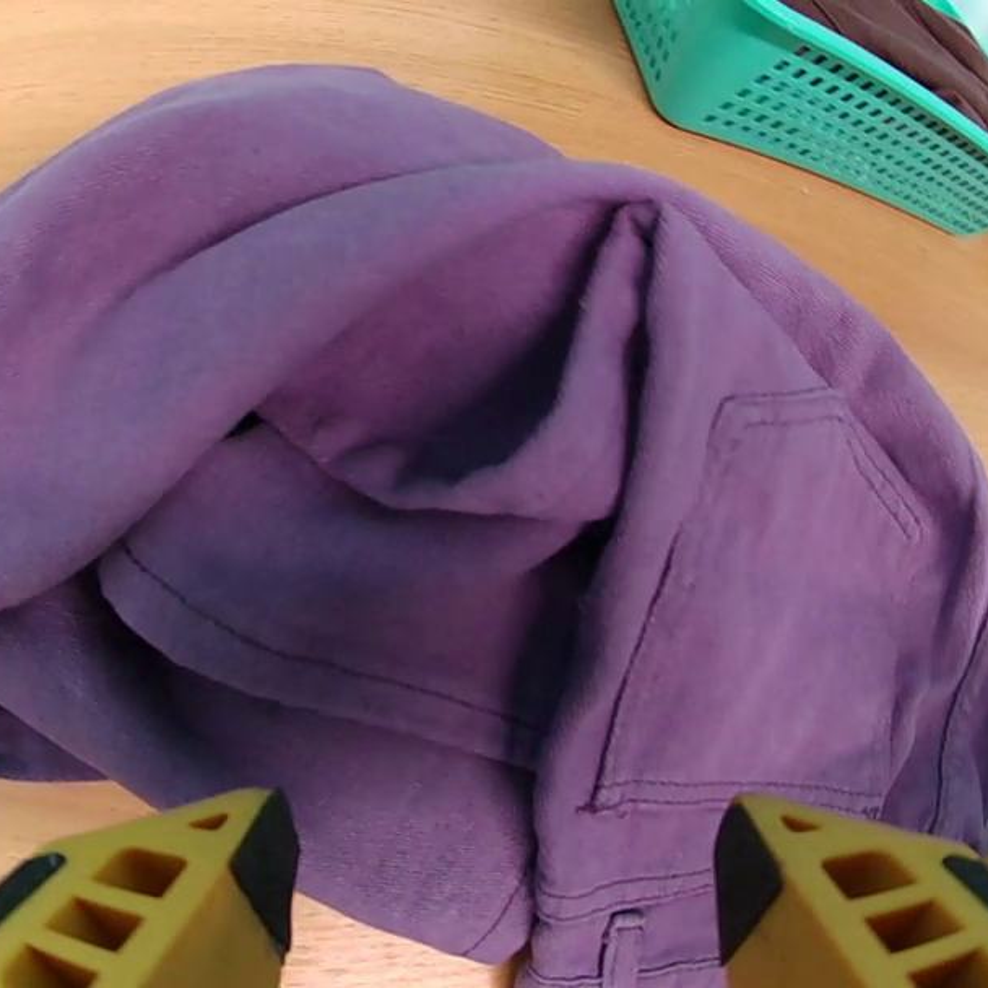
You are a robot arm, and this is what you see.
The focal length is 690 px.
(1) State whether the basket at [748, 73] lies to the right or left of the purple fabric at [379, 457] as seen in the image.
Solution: right
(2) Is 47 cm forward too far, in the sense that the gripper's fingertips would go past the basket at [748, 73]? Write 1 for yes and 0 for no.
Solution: 1
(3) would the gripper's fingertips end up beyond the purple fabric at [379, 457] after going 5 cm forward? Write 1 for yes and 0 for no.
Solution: 0
